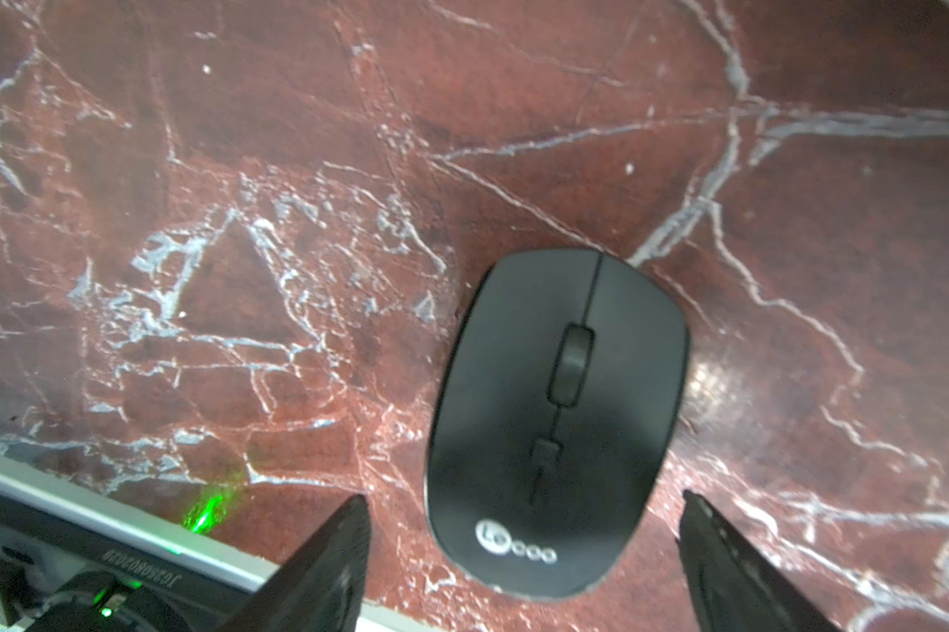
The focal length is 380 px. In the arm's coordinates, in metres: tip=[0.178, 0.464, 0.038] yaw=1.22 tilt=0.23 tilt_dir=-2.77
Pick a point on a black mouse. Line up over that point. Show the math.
Black mouse: at (568, 365)
Where the gripper would land: (526, 515)
Gap right in the picture ≈ 0.010 m
Gap up in the picture ≈ 0.038 m
Picture right, in the arm's axes = (cos(yaw), sin(yaw)) = (cos(1.22), sin(1.22)) = (0.344, 0.939)
Picture up, in the arm's axes = (-sin(yaw), cos(yaw)) = (-0.939, 0.344)
Move = gap right · picture right + gap up · picture up = 0.010 · (0.344, 0.939) + 0.038 · (-0.939, 0.344) = (-0.032, 0.022) m
Goal = tip + move = (0.178, 0.464) + (-0.032, 0.022) = (0.146, 0.486) m
Length of the move = √((-0.032)² + 0.022²) = 0.039 m
Already lined up (within 0.02 m)? 0.039 ≥ 0.02, so no
